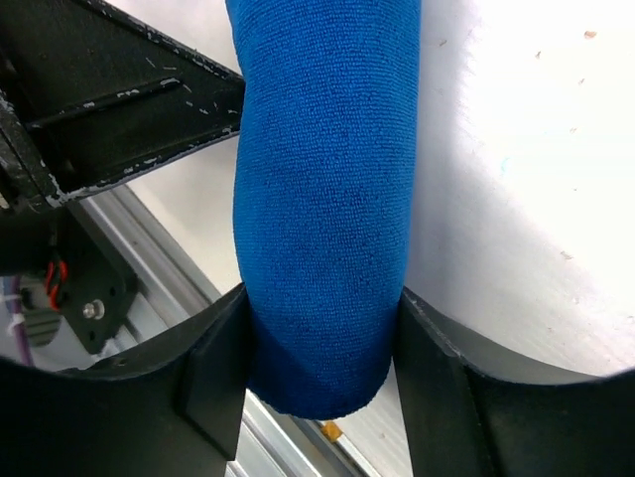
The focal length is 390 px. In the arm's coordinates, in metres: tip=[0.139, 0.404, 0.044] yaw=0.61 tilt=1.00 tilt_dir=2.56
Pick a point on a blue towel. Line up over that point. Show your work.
Blue towel: pixel (327, 149)
Spot straight below the gripper: (321, 291)
Error right in the picture ≈ 0.023 m
Error up in the picture ≈ 0.044 m
Picture right, in the arm's axes = (cos(yaw), sin(yaw)) = (cos(0.61), sin(0.61)) = (0.820, 0.573)
Picture up, in the arm's axes = (-sin(yaw), cos(yaw)) = (-0.573, 0.820)
Move = error right × picture right + error up × picture up = 0.023 × (0.820, 0.573) + 0.044 × (-0.573, 0.820) = (-0.006, 0.049) m
Goal = tip + move = (0.139, 0.404) + (-0.006, 0.049) = (0.133, 0.453) m
Length of the move = √((-0.006)² + 0.049²) = 0.049 m
Lined up before moving (within 0.02 m)? 0.049 ≥ 0.02, so no
